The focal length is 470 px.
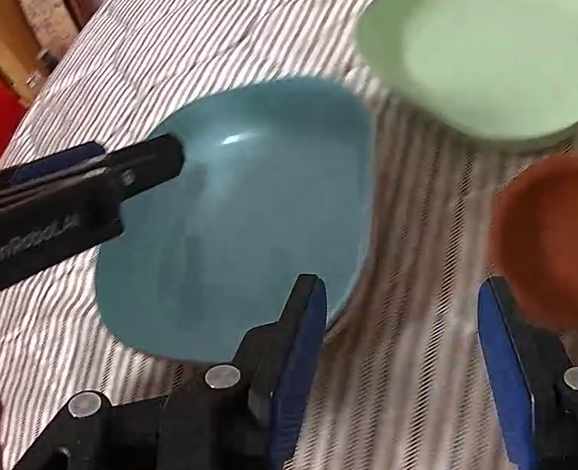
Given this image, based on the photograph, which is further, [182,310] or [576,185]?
[182,310]

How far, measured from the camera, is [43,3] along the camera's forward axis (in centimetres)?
69.5

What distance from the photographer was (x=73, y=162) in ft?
0.699

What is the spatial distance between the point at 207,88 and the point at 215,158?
8.0cm

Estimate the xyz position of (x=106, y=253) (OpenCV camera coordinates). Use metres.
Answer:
(-0.092, 0.011, 0.224)

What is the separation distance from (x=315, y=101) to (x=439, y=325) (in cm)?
11.9

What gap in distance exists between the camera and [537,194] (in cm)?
16.2

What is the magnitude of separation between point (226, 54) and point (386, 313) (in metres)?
0.220

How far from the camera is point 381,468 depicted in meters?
0.164

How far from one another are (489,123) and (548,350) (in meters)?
0.165

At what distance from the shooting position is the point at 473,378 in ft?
0.541

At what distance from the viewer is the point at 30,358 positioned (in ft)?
0.863

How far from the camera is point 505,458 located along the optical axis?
14.7 centimetres

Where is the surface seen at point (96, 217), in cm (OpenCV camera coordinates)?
(-5.6, -0.3, 12.8)

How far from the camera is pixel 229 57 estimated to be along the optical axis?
0.313m

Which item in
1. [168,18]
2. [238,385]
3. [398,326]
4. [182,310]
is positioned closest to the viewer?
[238,385]

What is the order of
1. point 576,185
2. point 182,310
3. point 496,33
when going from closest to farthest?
point 576,185 → point 182,310 → point 496,33

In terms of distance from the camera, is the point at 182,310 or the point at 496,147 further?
the point at 182,310

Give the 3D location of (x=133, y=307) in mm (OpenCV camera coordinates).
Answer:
(-74, 35, 211)

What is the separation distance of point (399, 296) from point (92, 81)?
0.331 meters

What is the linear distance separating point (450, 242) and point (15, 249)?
16.5 centimetres

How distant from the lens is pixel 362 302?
0.197 metres
